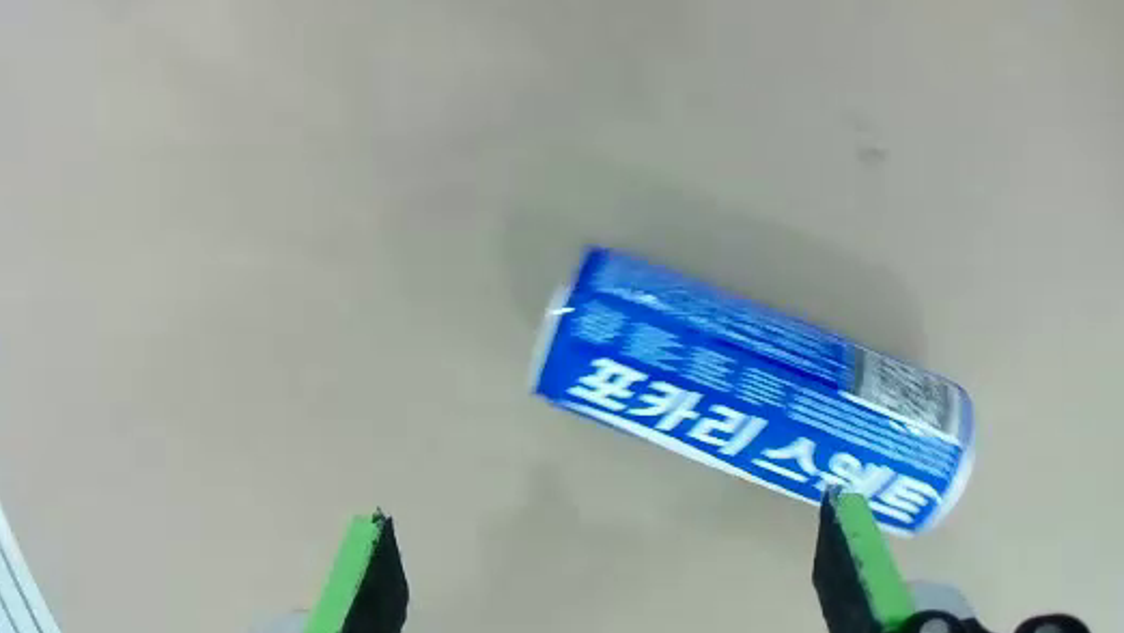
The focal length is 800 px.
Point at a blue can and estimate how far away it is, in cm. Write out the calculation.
Position in the image: (700, 371)
Edges: (726, 472), (788, 316)
Apparent size = √((788 − 726)² + (472 − 316)²) = 168 px
Real size ≈ 4.9 cm
Distance from the camera = focal length × real size / apparent size = 800 × 4.9 / 168 = 23.3 cm
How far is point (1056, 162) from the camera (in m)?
0.254
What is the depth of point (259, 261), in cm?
27.9
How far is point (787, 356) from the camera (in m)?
0.221
